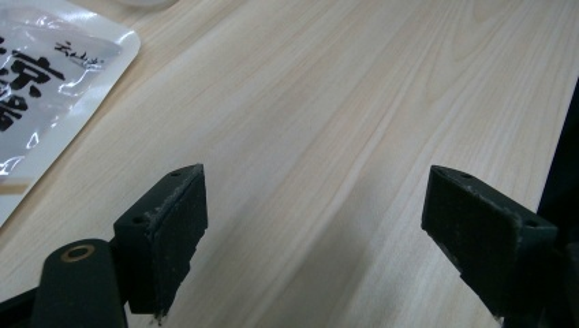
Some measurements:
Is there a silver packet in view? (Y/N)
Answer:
Y.
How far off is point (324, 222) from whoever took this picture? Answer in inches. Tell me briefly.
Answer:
5.0 inches or so.
